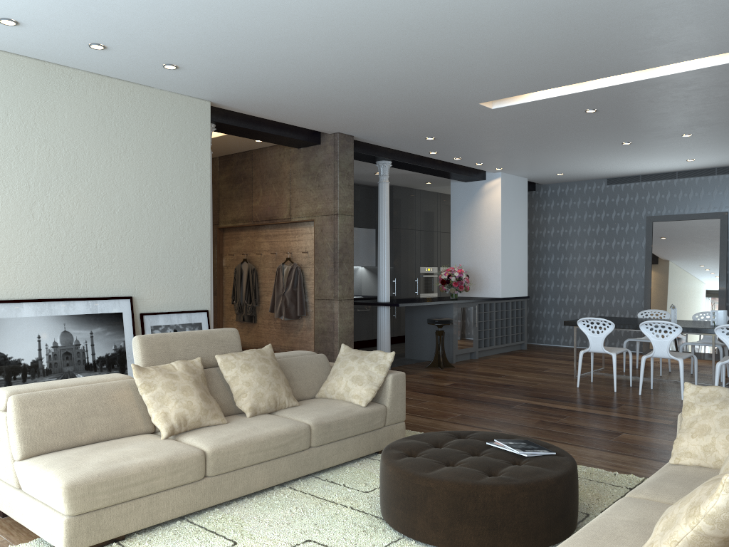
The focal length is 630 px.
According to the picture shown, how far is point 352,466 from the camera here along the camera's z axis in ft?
14.2

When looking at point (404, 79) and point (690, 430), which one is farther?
point (404, 79)

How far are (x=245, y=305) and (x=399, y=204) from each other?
4455 mm

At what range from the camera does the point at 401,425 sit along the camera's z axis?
4.77m

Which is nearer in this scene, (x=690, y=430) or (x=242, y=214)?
(x=690, y=430)

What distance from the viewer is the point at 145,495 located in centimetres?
318

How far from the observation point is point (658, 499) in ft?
8.81

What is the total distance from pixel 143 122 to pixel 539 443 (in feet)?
13.8

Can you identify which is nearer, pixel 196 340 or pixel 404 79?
pixel 196 340

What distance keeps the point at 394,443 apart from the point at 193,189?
3424mm

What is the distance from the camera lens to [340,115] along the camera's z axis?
21.7 ft

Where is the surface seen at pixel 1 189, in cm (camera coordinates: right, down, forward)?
(-270, -63, 471)

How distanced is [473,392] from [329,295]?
6.60ft

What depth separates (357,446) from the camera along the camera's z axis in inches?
173

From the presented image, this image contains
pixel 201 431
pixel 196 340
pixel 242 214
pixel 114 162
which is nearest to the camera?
pixel 201 431

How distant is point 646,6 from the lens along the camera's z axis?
3933 millimetres

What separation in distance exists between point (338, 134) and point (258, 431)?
14.6 feet

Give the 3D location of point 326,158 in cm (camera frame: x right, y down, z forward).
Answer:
(-46, -138, 756)

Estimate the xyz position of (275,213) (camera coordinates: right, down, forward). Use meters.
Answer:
(-1.15, -0.78, 8.16)

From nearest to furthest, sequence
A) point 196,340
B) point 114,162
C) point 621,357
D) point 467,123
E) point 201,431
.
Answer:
1. point 201,431
2. point 196,340
3. point 114,162
4. point 467,123
5. point 621,357

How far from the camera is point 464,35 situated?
4404 millimetres

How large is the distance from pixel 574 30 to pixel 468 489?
3153 mm

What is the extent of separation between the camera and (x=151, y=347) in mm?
3999
